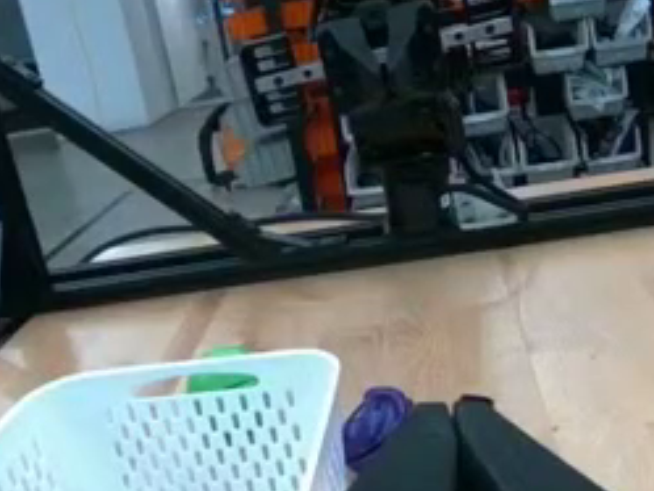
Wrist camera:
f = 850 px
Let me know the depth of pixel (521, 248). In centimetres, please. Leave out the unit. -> 67.2
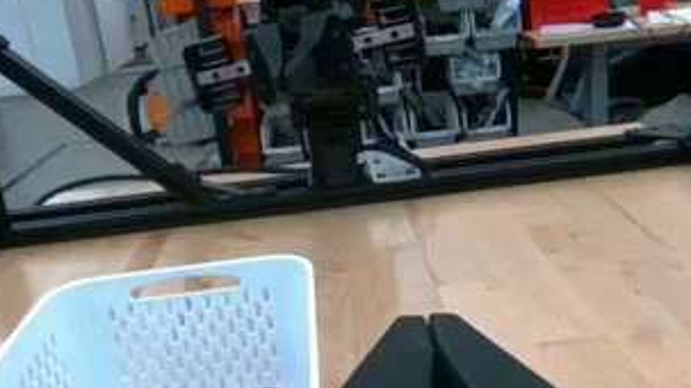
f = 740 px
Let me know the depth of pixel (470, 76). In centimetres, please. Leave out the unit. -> 195.7
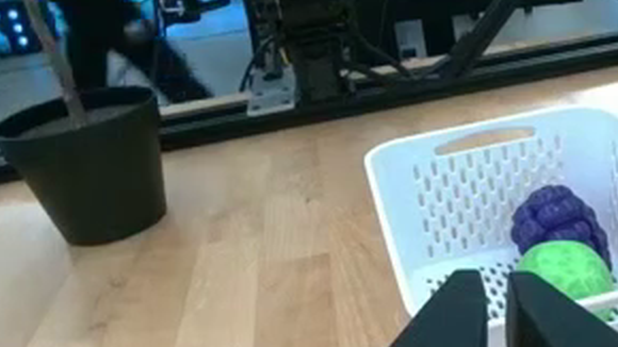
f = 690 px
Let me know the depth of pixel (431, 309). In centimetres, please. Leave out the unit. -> 8.9
